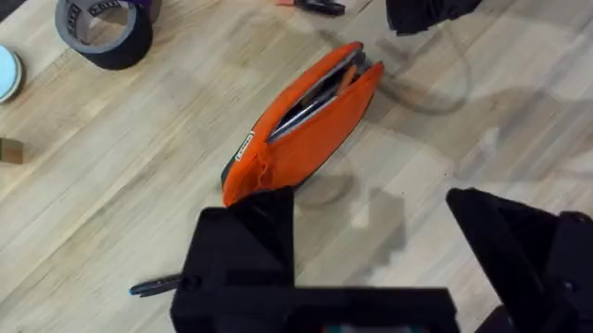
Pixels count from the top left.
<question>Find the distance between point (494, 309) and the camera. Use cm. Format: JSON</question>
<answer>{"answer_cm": 40.8}</answer>
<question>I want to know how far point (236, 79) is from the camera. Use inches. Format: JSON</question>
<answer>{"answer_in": 17.0}</answer>
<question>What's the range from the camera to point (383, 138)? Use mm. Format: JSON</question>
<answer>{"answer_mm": 427}</answer>
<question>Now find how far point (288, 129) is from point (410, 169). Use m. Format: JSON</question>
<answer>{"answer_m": 0.183}</answer>
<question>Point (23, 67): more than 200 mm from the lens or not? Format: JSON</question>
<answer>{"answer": true}</answer>
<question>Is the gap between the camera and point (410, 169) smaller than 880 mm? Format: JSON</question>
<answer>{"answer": true}</answer>
